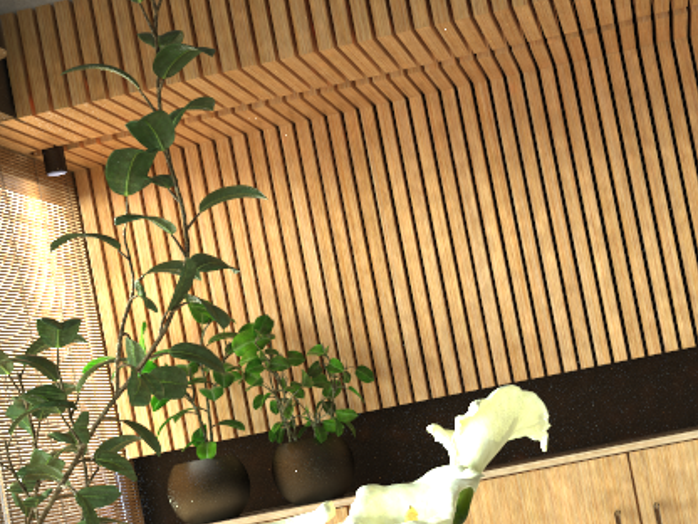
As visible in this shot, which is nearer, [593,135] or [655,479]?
[655,479]

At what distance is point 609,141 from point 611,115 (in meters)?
0.13

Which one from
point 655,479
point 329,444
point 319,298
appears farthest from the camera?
point 319,298

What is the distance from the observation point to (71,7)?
6367mm

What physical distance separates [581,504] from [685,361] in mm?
1111

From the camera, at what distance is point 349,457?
6.74 m

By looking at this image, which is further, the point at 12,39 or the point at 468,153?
the point at 468,153

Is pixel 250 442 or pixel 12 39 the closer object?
pixel 12 39

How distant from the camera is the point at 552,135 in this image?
700 centimetres

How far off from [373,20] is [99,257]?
2.05 metres

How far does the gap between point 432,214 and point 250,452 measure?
1491mm

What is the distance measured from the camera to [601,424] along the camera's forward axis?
7.03 m

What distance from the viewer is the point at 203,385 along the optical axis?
7267 millimetres

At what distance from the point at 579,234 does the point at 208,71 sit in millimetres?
1904

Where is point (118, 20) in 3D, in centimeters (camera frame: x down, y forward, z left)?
(-97, 629, 92)

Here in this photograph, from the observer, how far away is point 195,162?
737 centimetres

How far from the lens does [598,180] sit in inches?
273

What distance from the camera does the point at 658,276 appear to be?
683cm

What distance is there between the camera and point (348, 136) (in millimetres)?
7218

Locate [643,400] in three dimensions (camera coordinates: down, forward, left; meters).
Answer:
(0.66, 7.00, -1.41)

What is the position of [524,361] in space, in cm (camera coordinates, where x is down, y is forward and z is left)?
(47, 696, -82)

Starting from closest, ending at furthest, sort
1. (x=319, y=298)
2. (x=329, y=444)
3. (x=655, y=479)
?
(x=655, y=479) → (x=329, y=444) → (x=319, y=298)

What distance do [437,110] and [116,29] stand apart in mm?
1589
